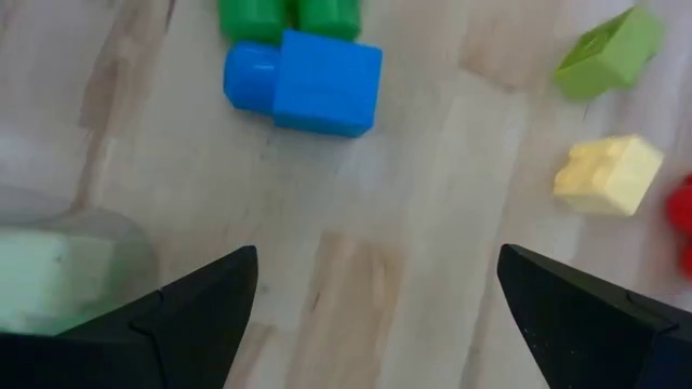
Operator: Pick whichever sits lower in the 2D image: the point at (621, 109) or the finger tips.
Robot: the finger tips
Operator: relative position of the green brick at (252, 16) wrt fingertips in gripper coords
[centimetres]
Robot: left by 4.7cm; up by 7.5cm; forward by 4.9cm
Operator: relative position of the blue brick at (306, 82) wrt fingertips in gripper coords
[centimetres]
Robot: left by 2.6cm; up by 5.1cm; forward by 4.1cm
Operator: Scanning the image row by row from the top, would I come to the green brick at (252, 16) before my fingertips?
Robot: yes
